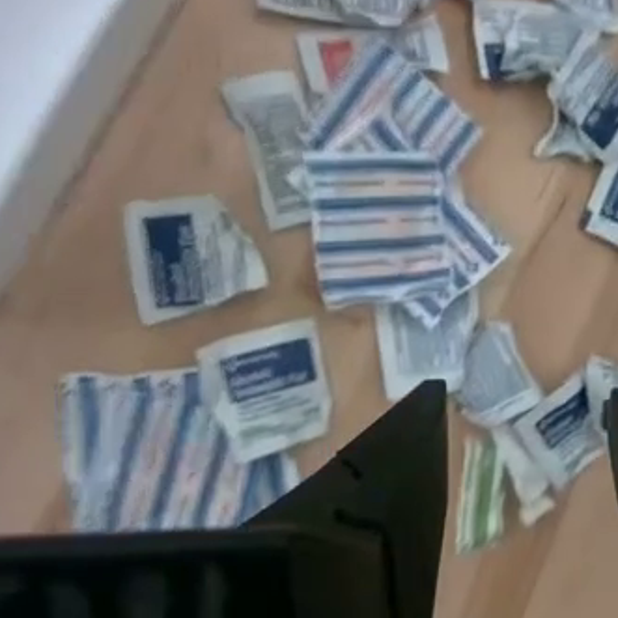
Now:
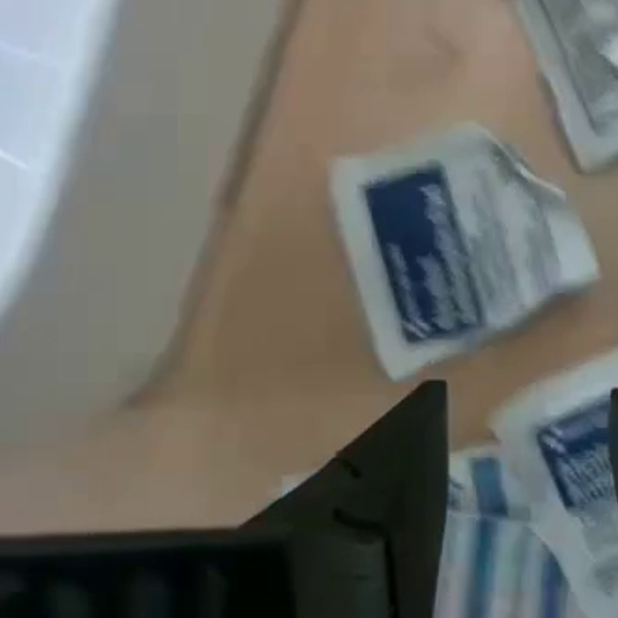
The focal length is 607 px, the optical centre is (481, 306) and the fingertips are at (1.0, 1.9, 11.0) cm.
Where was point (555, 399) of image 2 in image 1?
[237, 345]
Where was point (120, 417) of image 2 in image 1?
out of view
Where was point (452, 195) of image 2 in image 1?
[195, 233]
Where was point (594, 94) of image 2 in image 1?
[280, 193]
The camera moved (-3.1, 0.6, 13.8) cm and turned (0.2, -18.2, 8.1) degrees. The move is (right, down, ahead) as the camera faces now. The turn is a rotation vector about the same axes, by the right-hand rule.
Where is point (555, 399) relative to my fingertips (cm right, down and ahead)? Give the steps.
Same point in image 1: (237, 345)
Lens distortion: small
Corrected for the turn = (237, 345) rotated by (-0.2, 18.2, -8.1) degrees = (448, 363)
Parallax in x = 448 - 555 = -107 px
Pixels from centre = 448 - 481 = -33 px
Depth = (focal length * move right - pixels from centre * move ahead) / parallax = (607 * (-3.1) - (-33) * 13.8) / (-107) = (-1881.7 - (-455.4)) / (-107) = -1426.3 / (-107) = 13.3 cm
Right of the camera = (x - centre x) * depth / focal length = (555 - 481) * 13.3 / 607 = 1.6 cm
Down from the camera = (y - centre y) * depth / focal length = (399 - 306) * 13.3 / 607 = 2.0 cm
Offset = (right, down, depth) - fingertips = (1.6, 2.0, 13.3) - (1.0, 1.9, 11.0) = (0.6, 0.1, 2.3) cm
Between the fingers? no
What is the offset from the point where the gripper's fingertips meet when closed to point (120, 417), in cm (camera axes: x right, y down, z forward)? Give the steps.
Same point in image 1: out of view, so can't triangulate
Depth by eye ≈ 13.0 cm
Right of the camera = (x - centre x) * depth / focal length = (120 - 481) * 13.0 / 607 = -7.7 cm
Down from the camera = (y - centre y) * depth / focal length = (417 - 306) * 13.0 / 607 = 2.4 cm
Offset = (right, down, depth) - fingertips = (-7.7, 2.4, 13.0) - (1.0, 1.9, 11.0) = (-8.7, 0.5, 2.0) cm
Between the fingers? no
